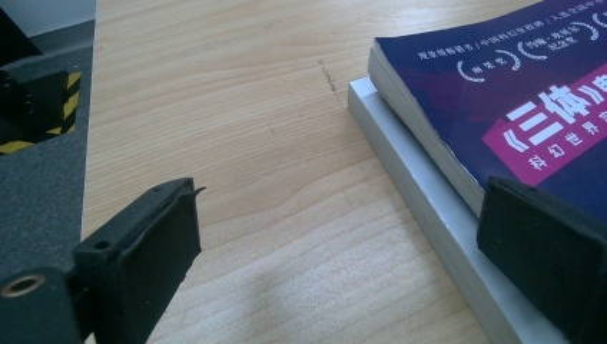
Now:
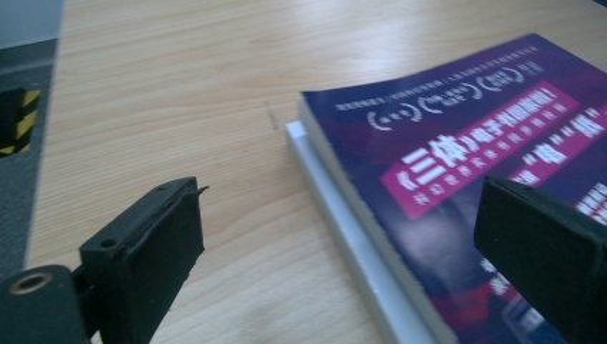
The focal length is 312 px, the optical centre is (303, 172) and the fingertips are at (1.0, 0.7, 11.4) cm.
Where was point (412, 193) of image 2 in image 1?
[524, 156]
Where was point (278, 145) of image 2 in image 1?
[338, 108]
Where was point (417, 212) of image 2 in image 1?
[534, 179]
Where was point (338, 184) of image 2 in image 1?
[424, 146]
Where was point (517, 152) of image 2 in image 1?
out of view
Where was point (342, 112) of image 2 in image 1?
[425, 61]
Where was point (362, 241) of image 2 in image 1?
[458, 214]
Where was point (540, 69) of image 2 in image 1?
out of view
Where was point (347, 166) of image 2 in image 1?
[438, 125]
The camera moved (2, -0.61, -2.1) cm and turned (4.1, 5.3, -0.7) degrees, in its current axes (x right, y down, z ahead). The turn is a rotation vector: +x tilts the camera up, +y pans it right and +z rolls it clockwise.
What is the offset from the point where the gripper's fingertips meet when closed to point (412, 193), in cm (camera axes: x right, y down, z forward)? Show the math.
Same point in image 1: (524, 156)
Lens distortion: small
Without the rotation = (524, 156) rotated by (-4.1, -5.3, 0.7) degrees = (483, 181)
Disparity in x = 483 - 412 = 71 px
Pixels from centre = 483 - 303 = 180 px
Depth = (focal length * move right - pixels from centre * move ahead) / disparity = (312 * 2 - 180 * (-2.1)) / 71 = (624 - (-378)) / 71 = 1002 / 71 = 14.1 cm
Right of the camera = (x - centre x) * depth / focal length = (412 - 303) * 14.1 / 312 = 4.9 cm
Down from the camera = (y - centre y) * depth / focal length = (193 - 172) * 14.1 / 312 = 0.9 cm
Offset = (right, down, depth) - fingertips = (4.9, 0.9, 14.1) - (1.0, 0.7, 11.4) = (3.9, 0.2, 2.7) cm
Between the fingers? no
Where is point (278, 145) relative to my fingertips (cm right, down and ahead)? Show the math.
Same point in image 1: (338, 108)
Lens distortion: small
Without the rotation = (338, 108) rotated by (-4.1, -5.3, 0.7) degrees = (309, 132)
Disparity in x = 309 - 278 = 31 px
Pixels from centre = 309 - 303 = 6 px
Depth = (focal length * move right - pixels from centre * move ahead) / disparity = (312 * 2 - 6 * (-2.1)) / 31 = (624 - (-12.6)) / 31 = 636.6 / 31 = 20.5 cm
Right of the camera = (x - centre x) * depth / focal length = (278 - 303) * 20.5 / 312 = -1.6 cm
Down from the camera = (y - centre y) * depth / focal length = (145 - 172) * 20.5 / 312 = -1.8 cm
Offset = (right, down, depth) - fingertips = (-1.6, -1.8, 20.5) - (1.0, 0.7, 11.4) = (-2.6, -2.5, 9.1) cm
Between the fingers? no
